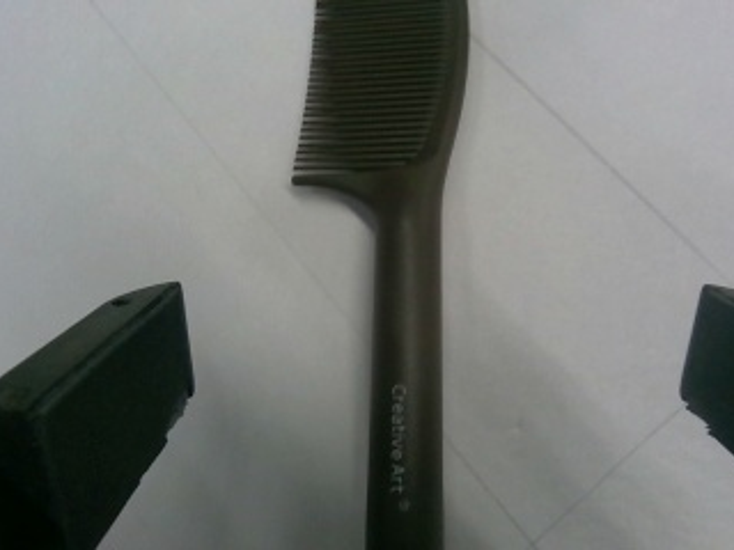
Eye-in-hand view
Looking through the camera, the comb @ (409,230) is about 5 inches away.
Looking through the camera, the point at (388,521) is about 5 inches away.
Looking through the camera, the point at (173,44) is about 7 inches away.
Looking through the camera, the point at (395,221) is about 6 inches away.
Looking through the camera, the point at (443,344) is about 6 inches away.
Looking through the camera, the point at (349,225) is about 6 inches away.
